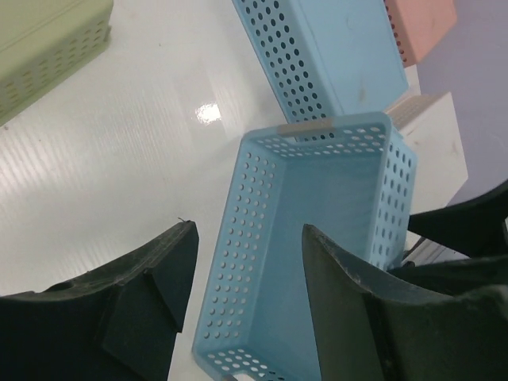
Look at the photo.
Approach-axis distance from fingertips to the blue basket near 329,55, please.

29.1 centimeters.

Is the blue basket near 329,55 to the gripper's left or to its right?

Right.

